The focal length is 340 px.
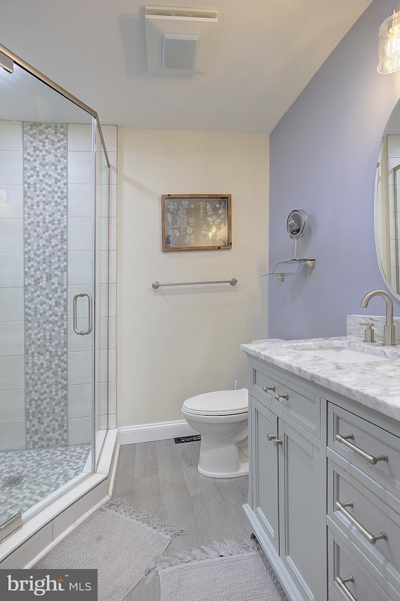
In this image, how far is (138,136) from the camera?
255 centimetres

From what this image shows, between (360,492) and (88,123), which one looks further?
(88,123)

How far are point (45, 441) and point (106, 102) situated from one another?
84.1 inches

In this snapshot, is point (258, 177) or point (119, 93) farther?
point (258, 177)

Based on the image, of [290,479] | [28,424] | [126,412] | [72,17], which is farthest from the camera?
[126,412]

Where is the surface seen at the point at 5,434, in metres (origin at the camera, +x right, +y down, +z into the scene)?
(-1.04, 0.72, 1.84)

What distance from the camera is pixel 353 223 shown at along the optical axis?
163 centimetres

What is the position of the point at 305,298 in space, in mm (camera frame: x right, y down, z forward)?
(653, -10, 2117)

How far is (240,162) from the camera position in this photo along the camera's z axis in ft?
8.80

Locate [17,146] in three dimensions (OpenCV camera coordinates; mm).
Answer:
(-984, -829, 1850)

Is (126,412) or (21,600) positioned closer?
(21,600)

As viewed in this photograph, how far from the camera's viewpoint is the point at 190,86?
6.67ft

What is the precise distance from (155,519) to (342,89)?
2.27 m

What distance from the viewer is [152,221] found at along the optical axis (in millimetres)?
2580

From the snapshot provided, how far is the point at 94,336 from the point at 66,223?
692mm

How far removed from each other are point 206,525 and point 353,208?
1632 millimetres

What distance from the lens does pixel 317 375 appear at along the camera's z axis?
875mm

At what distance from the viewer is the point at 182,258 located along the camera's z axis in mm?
2619

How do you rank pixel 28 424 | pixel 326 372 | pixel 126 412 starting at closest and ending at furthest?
1. pixel 326 372
2. pixel 28 424
3. pixel 126 412

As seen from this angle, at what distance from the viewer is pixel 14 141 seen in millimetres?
1817

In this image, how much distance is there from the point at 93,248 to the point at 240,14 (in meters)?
1.35

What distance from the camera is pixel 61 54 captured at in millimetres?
1758

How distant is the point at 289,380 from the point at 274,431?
0.81 feet
